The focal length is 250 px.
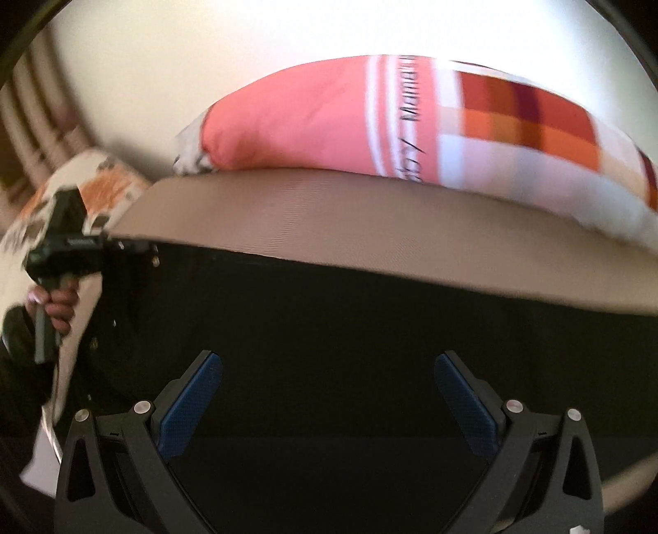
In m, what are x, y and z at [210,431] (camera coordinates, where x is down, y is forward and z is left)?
(0.129, 0.170, 0.099)

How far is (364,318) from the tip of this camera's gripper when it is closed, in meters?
0.09

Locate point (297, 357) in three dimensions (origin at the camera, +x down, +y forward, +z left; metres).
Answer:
(0.065, 0.201, 0.025)

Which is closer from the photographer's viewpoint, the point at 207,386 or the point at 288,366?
the point at 207,386

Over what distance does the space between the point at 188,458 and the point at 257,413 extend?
88 mm

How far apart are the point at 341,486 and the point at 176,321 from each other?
8.93 inches

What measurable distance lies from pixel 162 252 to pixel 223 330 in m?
0.19

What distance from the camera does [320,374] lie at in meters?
0.19

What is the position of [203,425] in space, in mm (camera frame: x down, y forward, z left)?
(127, 174, 107)

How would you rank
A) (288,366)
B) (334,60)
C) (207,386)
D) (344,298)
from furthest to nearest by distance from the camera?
(334,60) > (344,298) > (288,366) > (207,386)

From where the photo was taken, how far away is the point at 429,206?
286 millimetres

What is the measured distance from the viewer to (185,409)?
0.243 feet

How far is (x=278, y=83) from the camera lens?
297 mm

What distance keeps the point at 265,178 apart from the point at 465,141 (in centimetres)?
30.6

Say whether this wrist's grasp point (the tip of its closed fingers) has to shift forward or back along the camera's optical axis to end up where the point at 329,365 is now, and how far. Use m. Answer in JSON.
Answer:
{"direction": "forward", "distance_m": 0.066}

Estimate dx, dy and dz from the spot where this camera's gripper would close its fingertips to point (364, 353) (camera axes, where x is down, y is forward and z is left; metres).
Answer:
(0.023, 0.068, -0.028)

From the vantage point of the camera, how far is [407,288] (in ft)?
0.73

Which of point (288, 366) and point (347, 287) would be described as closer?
point (288, 366)

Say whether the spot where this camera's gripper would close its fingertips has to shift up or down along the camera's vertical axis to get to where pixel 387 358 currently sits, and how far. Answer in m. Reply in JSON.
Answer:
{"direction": "down", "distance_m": 0.027}

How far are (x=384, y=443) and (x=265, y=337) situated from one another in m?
0.13

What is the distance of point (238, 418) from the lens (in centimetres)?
17.5

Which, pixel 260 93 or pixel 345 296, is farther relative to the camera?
pixel 260 93

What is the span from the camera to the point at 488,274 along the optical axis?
22.1cm

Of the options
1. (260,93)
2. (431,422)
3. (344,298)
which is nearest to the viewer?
(431,422)

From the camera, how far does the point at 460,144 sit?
0.707 feet

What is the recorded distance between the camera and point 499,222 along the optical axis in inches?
9.95

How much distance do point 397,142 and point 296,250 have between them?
17.0 centimetres
